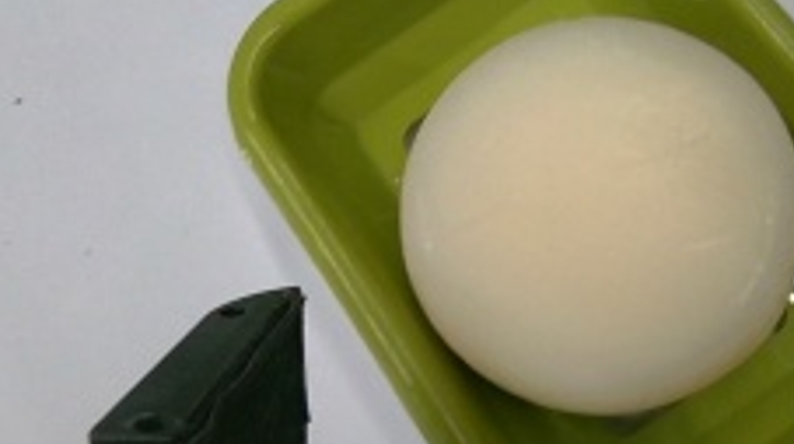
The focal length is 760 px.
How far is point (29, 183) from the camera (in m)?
0.18
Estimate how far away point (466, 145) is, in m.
0.12
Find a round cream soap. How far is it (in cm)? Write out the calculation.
Position in the image: (599, 215)
Endpoints: (603, 15), (603, 414)
Span in the image = 414 - 15 = 399 px
Actual span ≈ 6.6 cm
Depth = focal length · actual span / span in the image = 760 · 6.6 / 399 = 12.6 cm
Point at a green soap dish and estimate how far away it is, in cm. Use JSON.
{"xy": [320, 85], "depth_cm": 15.8}
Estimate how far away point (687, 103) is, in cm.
11.9
